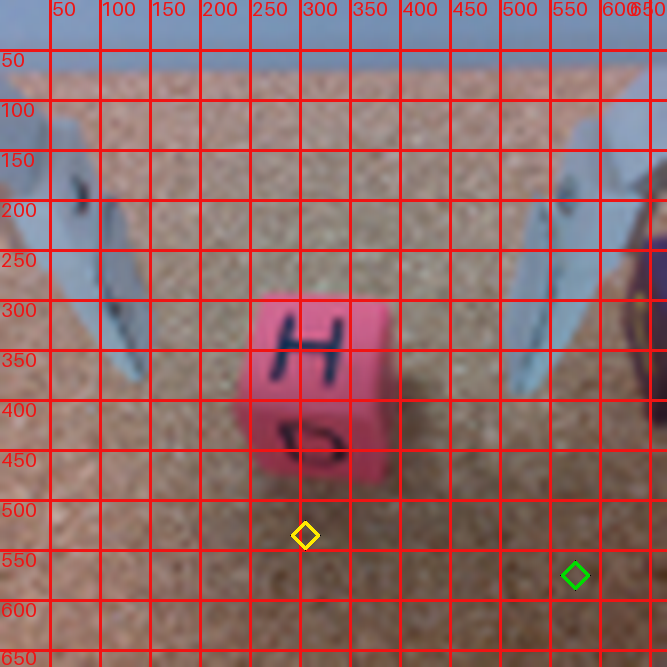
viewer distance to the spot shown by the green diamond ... 21cm
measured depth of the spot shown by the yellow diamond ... 22cm
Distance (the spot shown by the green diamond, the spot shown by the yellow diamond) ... 7cm
